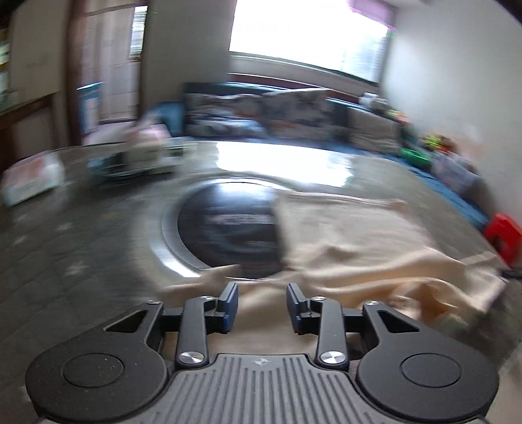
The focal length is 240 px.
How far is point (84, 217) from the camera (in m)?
0.301
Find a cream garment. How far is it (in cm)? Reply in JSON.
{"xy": [358, 251], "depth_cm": 32.9}
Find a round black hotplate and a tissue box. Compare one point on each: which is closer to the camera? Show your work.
Round black hotplate: pixel (229, 229), depth ≈ 33.8 cm
Tissue box: pixel (146, 143), depth ≈ 42.5 cm
Compare the depths: 33.8 < 42.5
Closer: round black hotplate
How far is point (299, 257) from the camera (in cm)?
29.9
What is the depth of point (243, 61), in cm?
226.6
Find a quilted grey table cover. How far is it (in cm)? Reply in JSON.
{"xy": [65, 261], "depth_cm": 23.2}
